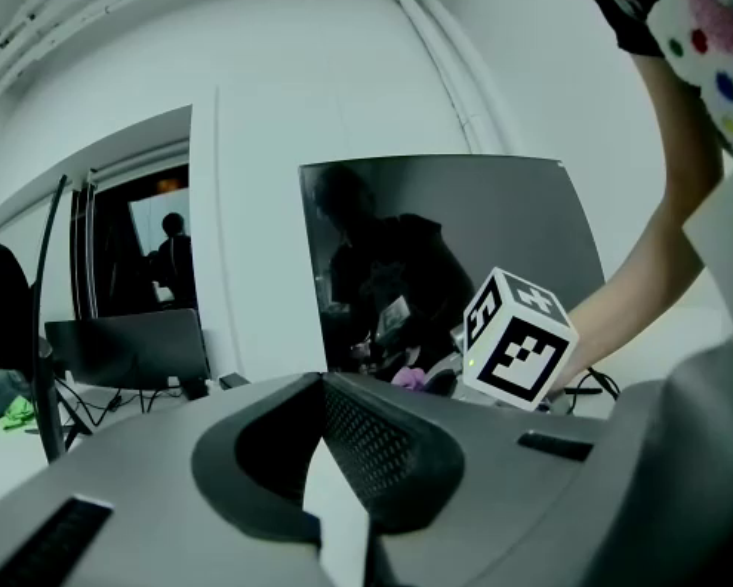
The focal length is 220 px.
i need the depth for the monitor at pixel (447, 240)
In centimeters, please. Approximately 33.9cm.
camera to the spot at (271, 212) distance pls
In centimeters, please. 64.4cm, roughly.
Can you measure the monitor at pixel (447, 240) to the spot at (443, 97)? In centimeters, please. Around 92.9cm, point to point.
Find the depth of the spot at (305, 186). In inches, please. I'd say 11.9in.
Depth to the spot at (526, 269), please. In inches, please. Close to 14.6in.
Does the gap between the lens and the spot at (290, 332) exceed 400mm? yes
